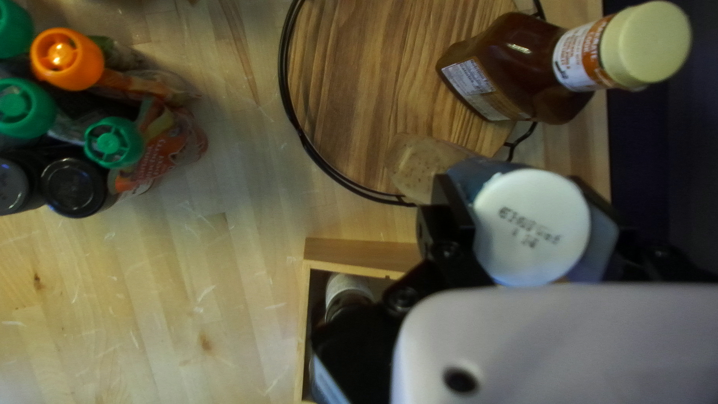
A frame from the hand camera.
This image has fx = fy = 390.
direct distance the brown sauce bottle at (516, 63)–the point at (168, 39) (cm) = 30.1
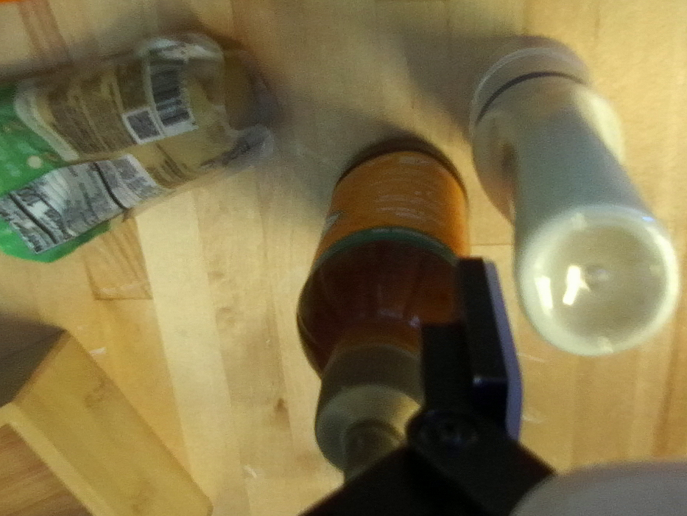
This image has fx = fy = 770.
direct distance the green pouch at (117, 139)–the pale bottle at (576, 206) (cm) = 18.7
